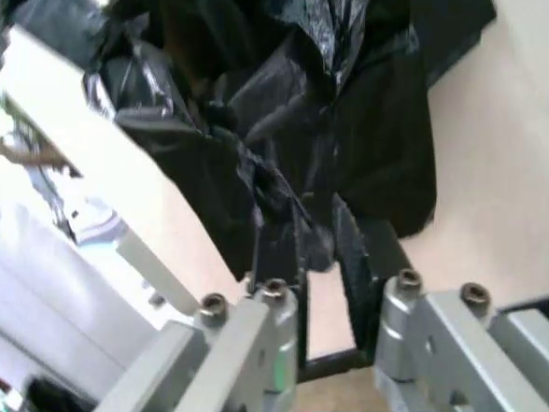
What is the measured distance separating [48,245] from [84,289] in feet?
0.55

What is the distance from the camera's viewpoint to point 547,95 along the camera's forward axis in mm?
321

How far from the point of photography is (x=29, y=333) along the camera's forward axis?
0.97 meters

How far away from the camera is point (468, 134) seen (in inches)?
14.47

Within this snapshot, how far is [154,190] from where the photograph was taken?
1.982 ft

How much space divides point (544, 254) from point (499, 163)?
139 mm

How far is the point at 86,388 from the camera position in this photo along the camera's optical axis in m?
1.02

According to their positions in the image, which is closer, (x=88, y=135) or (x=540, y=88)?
(x=540, y=88)

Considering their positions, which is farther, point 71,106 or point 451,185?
point 71,106

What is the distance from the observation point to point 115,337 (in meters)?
1.14

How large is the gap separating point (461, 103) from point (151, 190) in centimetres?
53.8

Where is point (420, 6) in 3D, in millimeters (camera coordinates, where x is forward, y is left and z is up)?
(272, -133, 137)

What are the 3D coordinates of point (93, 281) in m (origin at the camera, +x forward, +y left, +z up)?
(1.141, 0.686, -0.215)

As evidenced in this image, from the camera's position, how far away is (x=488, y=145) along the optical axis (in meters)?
0.36

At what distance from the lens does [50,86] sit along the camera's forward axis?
546mm

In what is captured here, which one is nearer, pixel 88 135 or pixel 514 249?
pixel 514 249

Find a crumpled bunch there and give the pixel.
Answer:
(319, 247)

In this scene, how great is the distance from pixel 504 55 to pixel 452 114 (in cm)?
6.6
